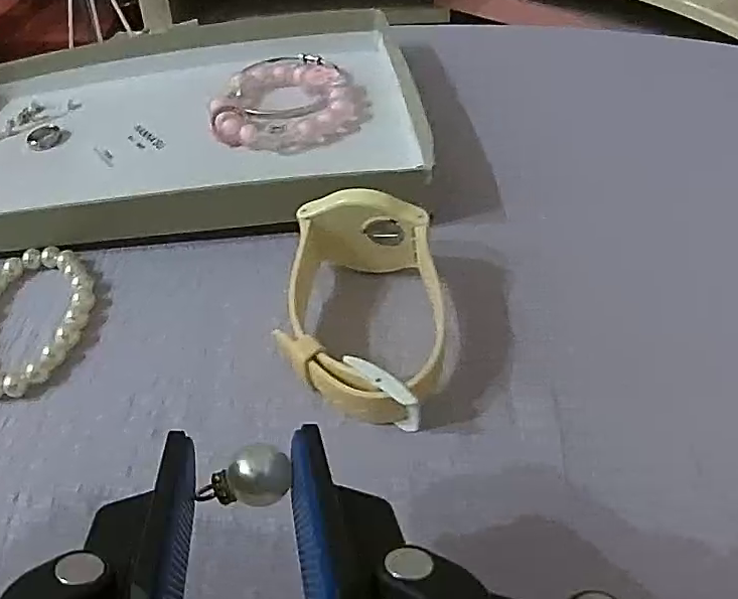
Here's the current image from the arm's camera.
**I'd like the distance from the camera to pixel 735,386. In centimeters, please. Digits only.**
19.9

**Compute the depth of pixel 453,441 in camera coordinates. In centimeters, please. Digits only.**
18.8

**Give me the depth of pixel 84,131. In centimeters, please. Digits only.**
32.9

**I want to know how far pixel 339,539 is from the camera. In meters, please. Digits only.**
0.084

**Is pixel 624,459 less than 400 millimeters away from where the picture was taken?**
yes

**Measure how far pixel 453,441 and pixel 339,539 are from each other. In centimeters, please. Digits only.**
10.9

